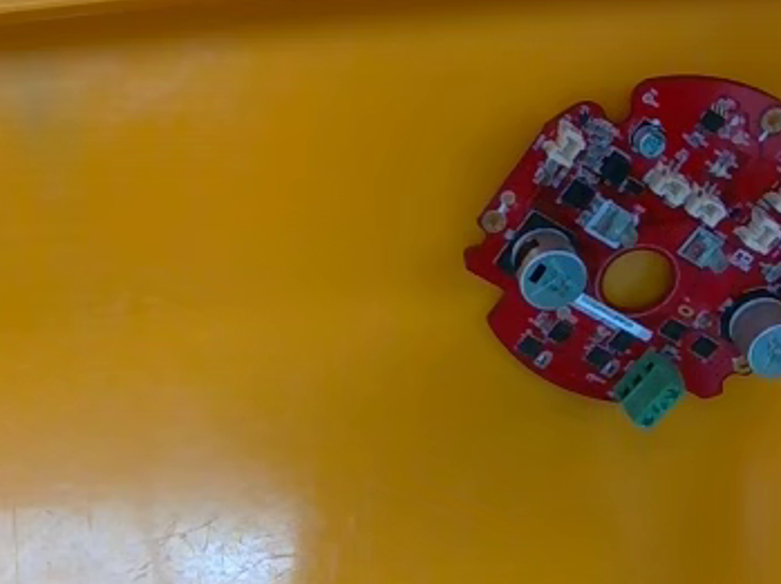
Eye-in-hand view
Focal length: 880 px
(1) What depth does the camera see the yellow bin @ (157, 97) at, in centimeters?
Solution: Approximately 21.2 cm
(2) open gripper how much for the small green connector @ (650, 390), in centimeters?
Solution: Approximately 1.7 cm
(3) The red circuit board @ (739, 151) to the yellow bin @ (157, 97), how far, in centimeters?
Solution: Approximately 14.0 cm
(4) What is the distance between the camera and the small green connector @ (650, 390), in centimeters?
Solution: Approximately 24.0 cm
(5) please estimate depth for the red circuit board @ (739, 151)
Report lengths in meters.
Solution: Approximately 0.210 m
